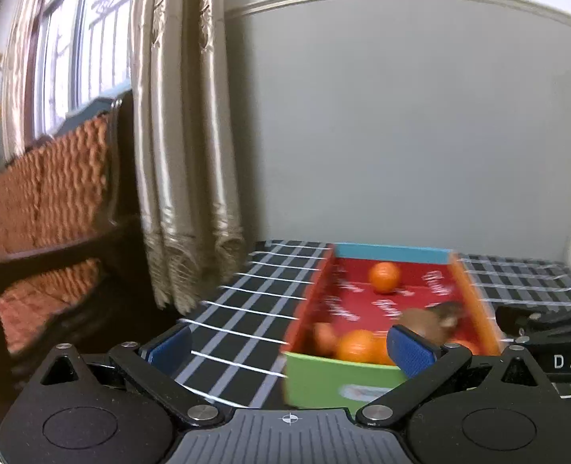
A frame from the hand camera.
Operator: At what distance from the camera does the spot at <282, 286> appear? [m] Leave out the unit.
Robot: 0.41
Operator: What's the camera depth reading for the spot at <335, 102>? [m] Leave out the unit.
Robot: 0.54
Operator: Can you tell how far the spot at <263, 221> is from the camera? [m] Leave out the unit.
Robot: 0.68
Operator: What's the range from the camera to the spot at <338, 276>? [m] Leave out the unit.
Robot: 0.41
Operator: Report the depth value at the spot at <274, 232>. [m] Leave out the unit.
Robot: 0.67
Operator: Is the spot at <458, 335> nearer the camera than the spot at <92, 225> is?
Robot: yes
